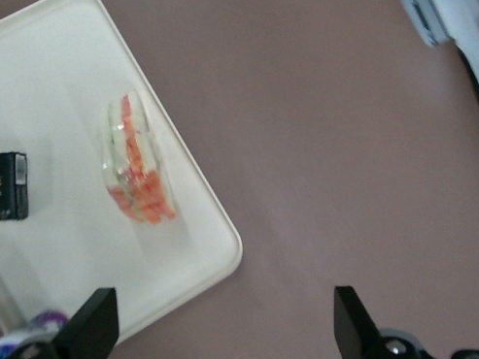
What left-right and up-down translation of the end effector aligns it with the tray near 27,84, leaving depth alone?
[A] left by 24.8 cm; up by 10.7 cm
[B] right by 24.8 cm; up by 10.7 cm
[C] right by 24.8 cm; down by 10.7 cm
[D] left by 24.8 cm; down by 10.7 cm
A
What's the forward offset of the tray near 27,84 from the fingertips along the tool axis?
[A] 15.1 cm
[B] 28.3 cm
B
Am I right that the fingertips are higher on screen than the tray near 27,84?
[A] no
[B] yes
A
